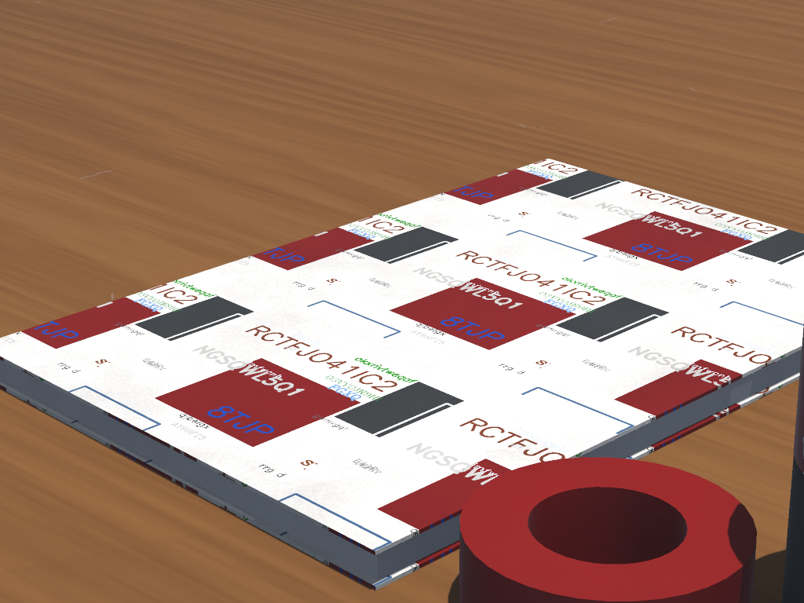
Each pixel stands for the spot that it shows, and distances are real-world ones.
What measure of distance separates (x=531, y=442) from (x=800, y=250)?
0.491 ft

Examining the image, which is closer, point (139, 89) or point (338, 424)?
point (338, 424)

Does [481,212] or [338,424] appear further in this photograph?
[481,212]

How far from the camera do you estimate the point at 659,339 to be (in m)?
0.497

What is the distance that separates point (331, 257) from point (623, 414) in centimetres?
12.8

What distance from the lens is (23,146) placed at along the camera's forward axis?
2.239 ft

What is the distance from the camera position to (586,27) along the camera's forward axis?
32.88 inches

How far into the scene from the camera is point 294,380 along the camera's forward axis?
0.475m

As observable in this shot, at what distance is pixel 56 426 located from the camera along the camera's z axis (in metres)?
0.473

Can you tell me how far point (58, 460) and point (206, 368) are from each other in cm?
4.6

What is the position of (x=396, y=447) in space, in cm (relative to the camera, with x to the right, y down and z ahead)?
(-0.1, 3.3, 44.1)

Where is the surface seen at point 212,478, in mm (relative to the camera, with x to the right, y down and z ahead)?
(-43, 40, 437)

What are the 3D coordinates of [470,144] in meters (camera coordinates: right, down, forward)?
(0.024, -0.056, 0.682)

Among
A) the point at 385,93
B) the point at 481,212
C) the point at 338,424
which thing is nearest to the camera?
the point at 338,424

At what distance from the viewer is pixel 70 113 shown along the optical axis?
28.33 inches

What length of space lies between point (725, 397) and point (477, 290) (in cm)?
8.3

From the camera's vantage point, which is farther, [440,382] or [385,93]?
[385,93]

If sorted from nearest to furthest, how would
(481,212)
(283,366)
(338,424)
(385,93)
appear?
1. (338,424)
2. (283,366)
3. (481,212)
4. (385,93)

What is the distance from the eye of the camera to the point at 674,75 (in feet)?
2.506

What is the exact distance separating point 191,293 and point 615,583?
0.198 meters

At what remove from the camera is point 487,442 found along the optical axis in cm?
44.3

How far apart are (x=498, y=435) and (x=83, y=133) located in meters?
0.300

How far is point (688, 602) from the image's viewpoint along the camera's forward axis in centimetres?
36.3
